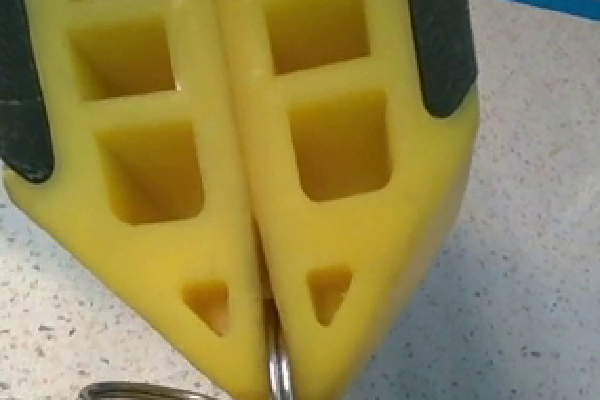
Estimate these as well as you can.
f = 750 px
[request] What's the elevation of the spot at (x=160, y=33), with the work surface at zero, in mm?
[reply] It's 215mm up.
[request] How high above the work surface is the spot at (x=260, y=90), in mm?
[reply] Its height is 215mm.
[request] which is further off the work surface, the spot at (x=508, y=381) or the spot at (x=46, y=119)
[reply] The spot at (x=46, y=119) is higher.
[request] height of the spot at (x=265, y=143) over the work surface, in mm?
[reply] It's 211mm up.
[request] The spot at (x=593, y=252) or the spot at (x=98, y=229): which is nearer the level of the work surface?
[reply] It's the spot at (x=593, y=252).
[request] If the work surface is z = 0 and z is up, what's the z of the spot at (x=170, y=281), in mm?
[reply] Its height is 197mm.
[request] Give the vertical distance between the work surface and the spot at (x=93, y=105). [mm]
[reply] It's 208mm up.
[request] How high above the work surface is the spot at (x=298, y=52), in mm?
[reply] It's 217mm up.
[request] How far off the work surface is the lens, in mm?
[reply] The camera is at 258mm.
